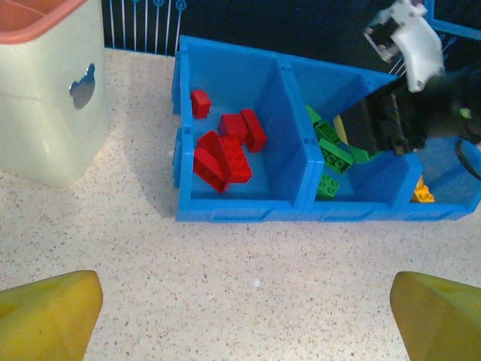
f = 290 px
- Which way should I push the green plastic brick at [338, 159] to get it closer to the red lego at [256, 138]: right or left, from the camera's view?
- left
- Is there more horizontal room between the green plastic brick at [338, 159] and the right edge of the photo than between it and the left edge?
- no
